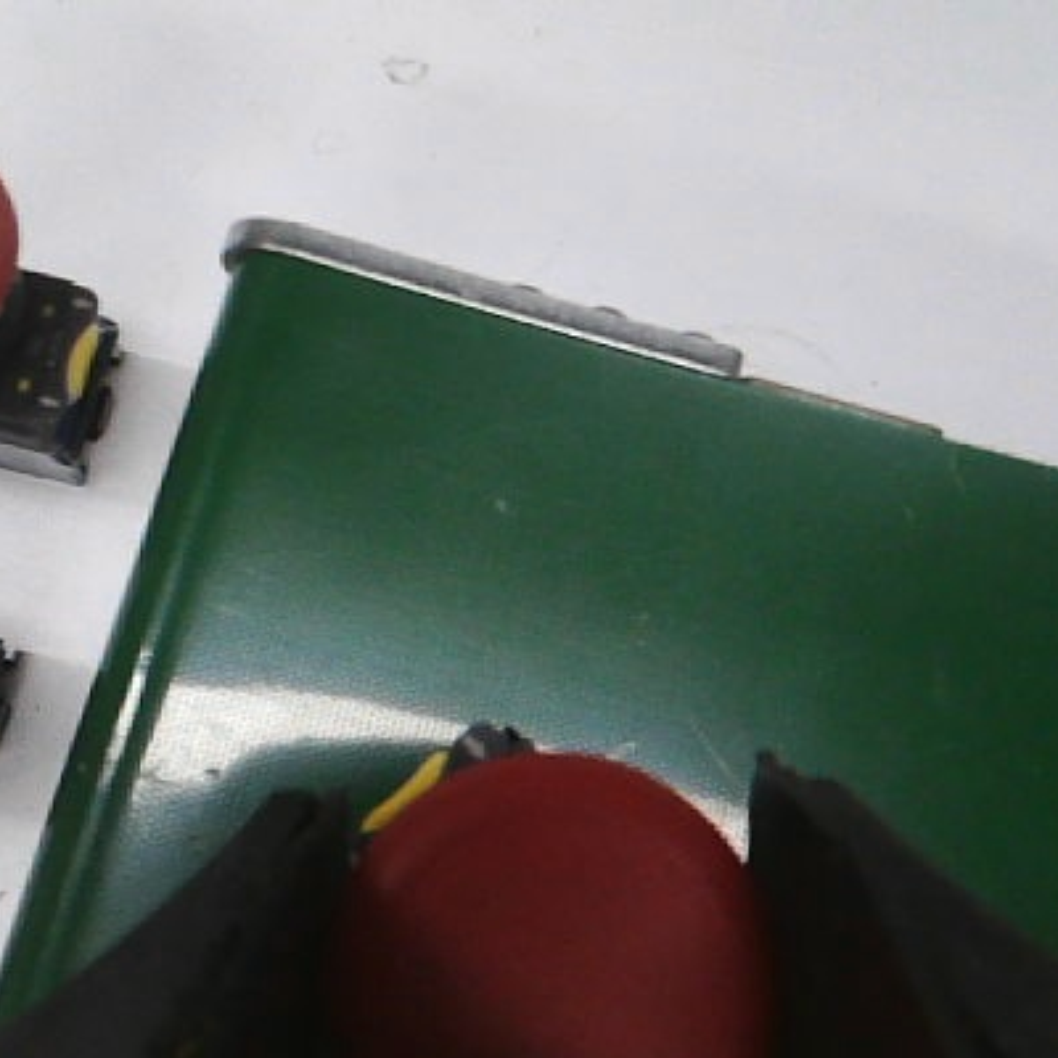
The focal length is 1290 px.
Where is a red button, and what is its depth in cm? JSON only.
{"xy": [548, 987], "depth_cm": 10.8}
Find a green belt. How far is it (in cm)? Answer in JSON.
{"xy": [966, 689], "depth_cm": 19.2}
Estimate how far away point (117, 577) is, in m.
0.252
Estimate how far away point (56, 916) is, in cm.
17.5
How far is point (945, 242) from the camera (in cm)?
28.3
